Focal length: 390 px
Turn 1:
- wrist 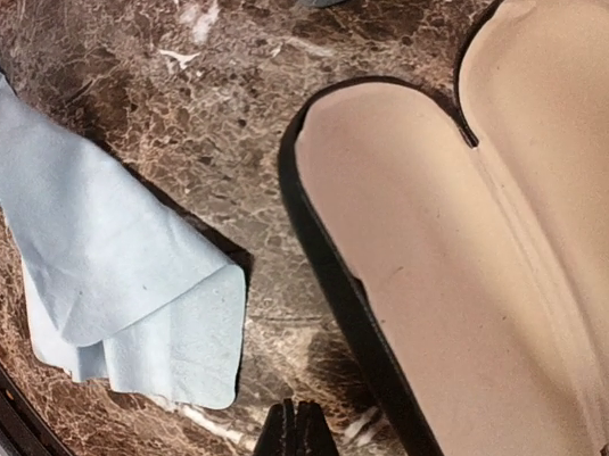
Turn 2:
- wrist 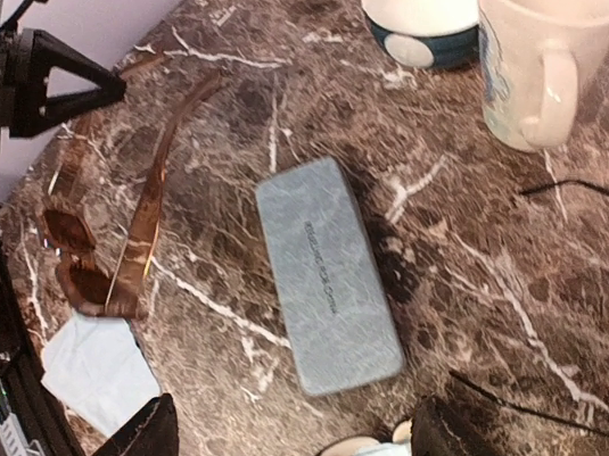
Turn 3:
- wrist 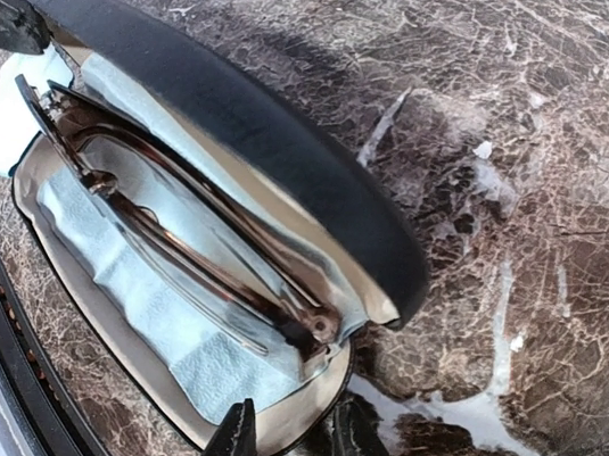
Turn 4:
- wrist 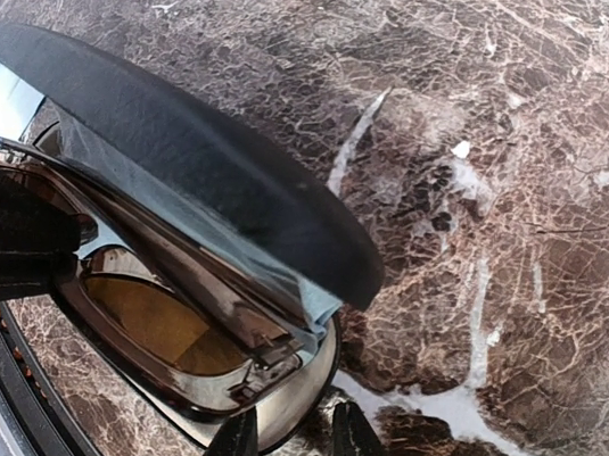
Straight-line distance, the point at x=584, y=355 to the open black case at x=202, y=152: 4.3 inches.
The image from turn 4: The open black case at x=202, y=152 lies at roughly 2.0 inches from the camera.
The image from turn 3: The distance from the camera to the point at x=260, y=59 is 5.5 inches.
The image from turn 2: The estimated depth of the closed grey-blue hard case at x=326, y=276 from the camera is 9.8 inches.
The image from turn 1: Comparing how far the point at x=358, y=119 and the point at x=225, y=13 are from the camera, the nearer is the point at x=358, y=119.
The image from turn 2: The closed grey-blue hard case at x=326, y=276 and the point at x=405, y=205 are 3.4 inches apart.
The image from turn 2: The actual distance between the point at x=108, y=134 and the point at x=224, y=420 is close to 14.4 inches.
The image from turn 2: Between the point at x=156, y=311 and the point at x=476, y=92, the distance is 13.3 inches.
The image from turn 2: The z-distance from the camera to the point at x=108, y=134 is 17.4 inches.
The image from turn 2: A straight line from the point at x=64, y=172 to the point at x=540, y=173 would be 21.0 inches long.
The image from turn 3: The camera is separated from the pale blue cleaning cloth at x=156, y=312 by 4.8 inches.
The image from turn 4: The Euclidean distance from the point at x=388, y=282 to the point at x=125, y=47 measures 6.5 inches.
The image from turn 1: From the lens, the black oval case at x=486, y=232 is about 3.8 inches away.
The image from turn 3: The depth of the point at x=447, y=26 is 4.5 inches.
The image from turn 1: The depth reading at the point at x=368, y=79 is 4.5 inches.
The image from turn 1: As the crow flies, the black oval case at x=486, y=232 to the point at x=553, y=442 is 2.8 inches.
